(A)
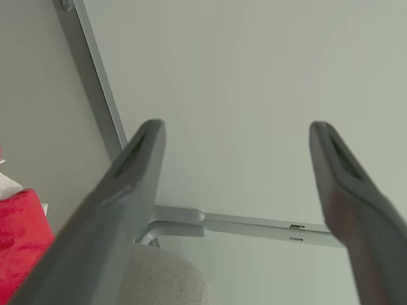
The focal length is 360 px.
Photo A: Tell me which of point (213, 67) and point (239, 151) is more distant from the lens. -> point (239, 151)
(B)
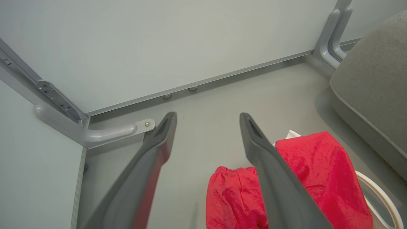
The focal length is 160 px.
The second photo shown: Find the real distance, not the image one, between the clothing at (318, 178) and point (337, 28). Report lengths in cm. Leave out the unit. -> 65.3
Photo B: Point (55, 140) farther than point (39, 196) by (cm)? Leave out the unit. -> 7.8
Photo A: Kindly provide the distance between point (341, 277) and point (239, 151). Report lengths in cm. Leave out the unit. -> 52.4
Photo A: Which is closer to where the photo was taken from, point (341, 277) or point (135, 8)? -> point (135, 8)
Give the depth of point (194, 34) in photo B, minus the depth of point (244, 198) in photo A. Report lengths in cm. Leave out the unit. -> -45.0
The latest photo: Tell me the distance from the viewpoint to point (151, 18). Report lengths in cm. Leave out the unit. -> 38.6
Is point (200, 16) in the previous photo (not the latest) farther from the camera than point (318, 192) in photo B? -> Yep.
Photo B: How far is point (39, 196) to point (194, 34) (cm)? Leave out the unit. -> 51.4
